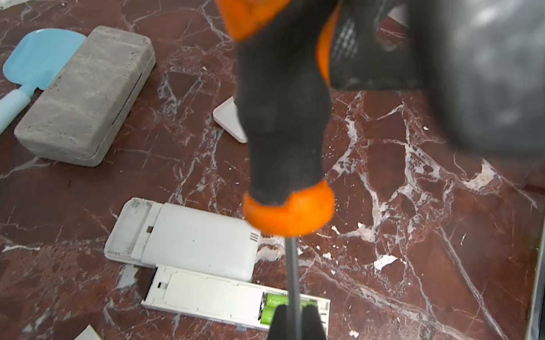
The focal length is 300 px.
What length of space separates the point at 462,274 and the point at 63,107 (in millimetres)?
441

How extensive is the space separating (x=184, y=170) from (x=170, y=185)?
0.021 meters

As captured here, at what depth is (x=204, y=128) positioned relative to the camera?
14.22 inches

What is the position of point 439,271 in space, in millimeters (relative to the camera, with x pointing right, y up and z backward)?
(179, -101, -308)

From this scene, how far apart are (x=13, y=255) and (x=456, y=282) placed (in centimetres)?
41.6

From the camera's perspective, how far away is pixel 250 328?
0.879ft

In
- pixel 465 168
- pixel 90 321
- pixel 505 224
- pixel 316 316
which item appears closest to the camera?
pixel 316 316

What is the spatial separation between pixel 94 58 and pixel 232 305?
289mm

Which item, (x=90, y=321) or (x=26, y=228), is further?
(x=26, y=228)

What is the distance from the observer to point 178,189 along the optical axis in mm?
322

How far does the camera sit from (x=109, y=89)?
0.328 metres

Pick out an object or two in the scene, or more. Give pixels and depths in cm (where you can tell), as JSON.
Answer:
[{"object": "remote", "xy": [208, 296], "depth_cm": 25.6}, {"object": "screwdriver", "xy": [281, 119]}]

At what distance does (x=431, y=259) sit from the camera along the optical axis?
313mm

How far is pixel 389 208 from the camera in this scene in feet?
1.107

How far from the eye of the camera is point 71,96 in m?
0.318

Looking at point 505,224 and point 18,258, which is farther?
point 505,224

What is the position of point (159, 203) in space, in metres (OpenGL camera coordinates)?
(-0.111, -0.030, -0.313)

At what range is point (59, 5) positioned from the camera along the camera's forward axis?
16.97 inches
